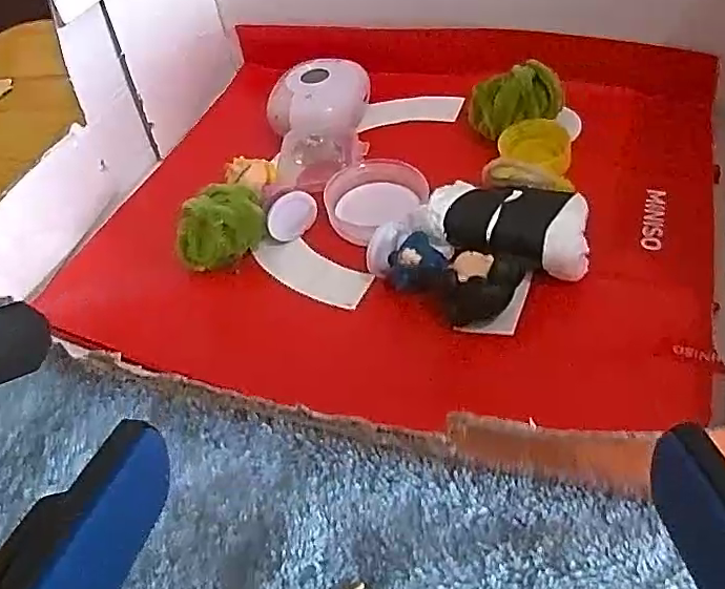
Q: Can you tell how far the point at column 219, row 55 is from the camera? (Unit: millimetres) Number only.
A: 343
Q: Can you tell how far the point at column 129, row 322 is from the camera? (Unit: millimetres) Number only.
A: 236
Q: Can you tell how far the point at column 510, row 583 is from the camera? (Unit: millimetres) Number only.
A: 156
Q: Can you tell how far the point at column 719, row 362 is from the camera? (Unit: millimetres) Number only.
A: 174
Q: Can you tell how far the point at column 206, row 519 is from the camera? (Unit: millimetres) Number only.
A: 187
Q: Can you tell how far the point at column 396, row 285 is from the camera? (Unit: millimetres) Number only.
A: 220
